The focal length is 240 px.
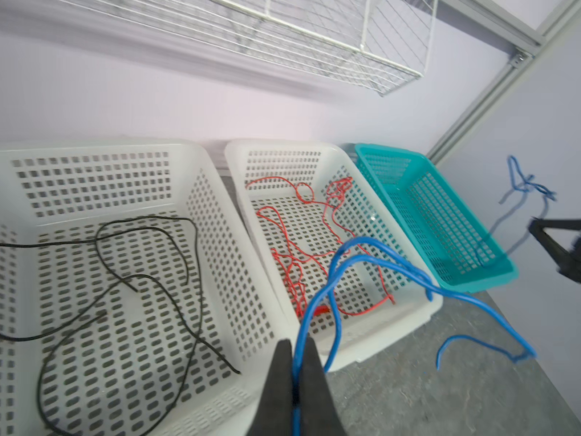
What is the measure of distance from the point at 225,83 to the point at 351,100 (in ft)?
0.869

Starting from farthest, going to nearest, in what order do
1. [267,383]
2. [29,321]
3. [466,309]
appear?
[466,309], [29,321], [267,383]

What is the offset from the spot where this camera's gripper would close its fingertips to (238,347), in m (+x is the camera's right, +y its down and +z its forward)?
(-0.066, 0.104, 0.219)

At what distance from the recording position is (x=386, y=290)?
0.437 m

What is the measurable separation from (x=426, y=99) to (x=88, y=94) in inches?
26.26

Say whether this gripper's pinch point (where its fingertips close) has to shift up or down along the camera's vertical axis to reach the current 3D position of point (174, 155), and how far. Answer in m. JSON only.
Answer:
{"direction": "up", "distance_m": 0.138}

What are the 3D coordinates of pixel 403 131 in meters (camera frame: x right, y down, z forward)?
(0.300, -0.214, 0.647)

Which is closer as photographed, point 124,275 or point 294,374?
point 294,374

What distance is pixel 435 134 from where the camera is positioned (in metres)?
0.693

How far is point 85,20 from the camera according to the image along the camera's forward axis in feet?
0.992

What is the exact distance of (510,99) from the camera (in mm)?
593

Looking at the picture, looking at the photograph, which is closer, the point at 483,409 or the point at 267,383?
the point at 267,383

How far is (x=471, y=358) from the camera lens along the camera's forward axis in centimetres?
46.1

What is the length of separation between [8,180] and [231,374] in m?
0.336

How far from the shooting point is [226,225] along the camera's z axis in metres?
0.326

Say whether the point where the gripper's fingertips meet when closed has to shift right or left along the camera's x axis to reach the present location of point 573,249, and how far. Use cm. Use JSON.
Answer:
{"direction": "right", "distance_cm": 32.9}

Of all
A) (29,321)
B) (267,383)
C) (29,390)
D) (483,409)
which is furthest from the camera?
(483,409)

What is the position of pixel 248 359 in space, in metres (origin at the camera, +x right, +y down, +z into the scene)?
(-0.051, 0.160, 0.300)

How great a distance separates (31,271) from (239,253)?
0.248m

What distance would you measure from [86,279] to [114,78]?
0.878 ft

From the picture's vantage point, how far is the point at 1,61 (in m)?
0.304

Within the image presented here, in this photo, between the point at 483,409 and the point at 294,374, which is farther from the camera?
the point at 483,409

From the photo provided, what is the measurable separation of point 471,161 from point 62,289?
888 millimetres

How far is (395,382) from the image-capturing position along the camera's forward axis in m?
0.382

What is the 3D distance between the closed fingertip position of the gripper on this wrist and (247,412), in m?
0.158

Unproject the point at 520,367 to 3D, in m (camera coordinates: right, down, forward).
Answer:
(0.456, 0.278, 0.490)

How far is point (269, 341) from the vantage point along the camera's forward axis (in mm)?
268
